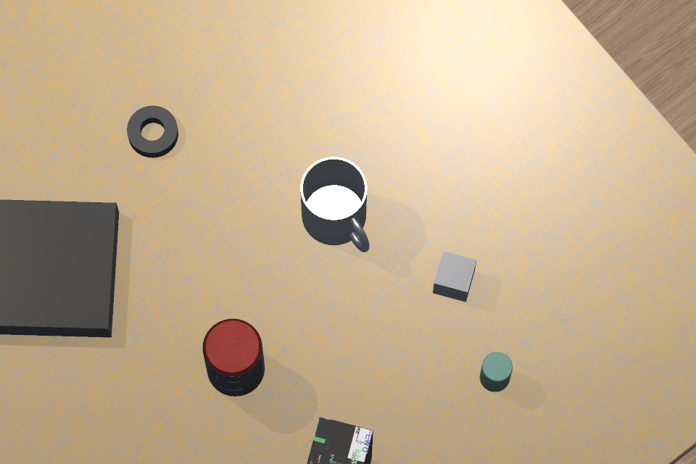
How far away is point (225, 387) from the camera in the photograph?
303.0 cm

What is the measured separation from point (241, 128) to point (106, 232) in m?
0.24

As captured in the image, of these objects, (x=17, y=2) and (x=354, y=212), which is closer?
(x=354, y=212)

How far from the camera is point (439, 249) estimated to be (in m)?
3.13

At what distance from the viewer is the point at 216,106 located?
319.3 centimetres

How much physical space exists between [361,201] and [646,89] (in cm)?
110.2

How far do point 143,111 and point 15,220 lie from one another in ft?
0.74

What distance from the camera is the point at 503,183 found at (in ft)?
10.37

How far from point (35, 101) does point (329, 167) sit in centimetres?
41.6

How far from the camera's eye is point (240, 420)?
3061 millimetres

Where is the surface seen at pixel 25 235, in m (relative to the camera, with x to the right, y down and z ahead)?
(-0.414, 0.005, 3.094)

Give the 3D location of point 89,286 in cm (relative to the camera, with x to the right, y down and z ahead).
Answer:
(-33.0, 6.9, 307.4)

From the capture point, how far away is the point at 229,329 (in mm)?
2984

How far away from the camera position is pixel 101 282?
10.090ft

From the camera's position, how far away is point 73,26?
3.23 metres
